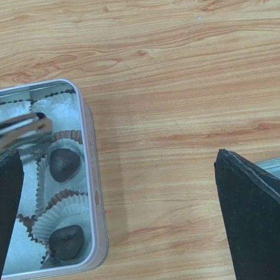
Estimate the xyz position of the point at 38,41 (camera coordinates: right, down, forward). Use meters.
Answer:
(-0.130, -0.126, 0.473)

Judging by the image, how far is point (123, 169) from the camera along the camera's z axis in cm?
40.3

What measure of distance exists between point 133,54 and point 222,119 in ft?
0.427

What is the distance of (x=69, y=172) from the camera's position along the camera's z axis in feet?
1.249

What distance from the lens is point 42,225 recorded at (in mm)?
359

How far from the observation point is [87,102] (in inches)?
17.11

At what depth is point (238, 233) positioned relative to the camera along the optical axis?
0.403 feet

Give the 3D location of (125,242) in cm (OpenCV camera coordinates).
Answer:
(-1.5, 9.9, 37.7)

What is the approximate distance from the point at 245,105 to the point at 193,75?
0.216ft

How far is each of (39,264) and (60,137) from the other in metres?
0.125

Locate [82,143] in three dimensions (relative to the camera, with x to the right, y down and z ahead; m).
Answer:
(-0.060, 0.003, 0.390)

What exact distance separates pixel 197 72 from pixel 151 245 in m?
0.195

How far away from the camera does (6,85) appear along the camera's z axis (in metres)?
0.454

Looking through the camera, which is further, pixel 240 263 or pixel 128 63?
pixel 128 63

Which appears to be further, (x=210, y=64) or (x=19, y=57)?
(x=19, y=57)

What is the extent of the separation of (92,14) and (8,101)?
0.160 metres

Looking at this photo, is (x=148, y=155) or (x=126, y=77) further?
(x=126, y=77)

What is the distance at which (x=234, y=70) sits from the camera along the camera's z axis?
1.412 feet

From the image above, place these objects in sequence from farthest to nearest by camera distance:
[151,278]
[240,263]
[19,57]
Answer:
[19,57], [151,278], [240,263]

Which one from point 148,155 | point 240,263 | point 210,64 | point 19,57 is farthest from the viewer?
point 19,57

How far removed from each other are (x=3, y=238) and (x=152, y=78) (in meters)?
0.333

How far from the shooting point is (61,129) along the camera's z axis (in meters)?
0.399

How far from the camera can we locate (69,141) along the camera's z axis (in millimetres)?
392
